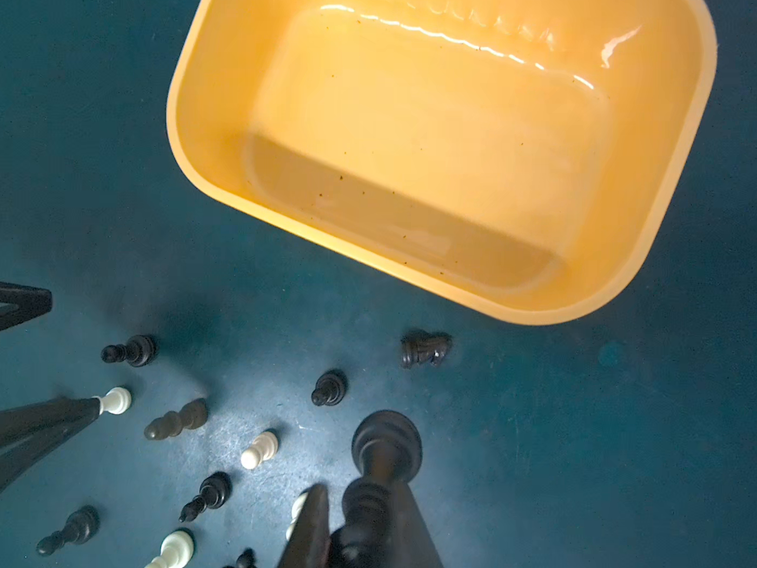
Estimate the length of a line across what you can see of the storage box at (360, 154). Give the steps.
True size ≈ 24.4 cm
Endpoints: (173, 154), (688, 154)
Size in pixels = 688 - 173 = 515 px
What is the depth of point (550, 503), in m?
0.22
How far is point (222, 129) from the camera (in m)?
0.23
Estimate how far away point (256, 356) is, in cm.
25.5
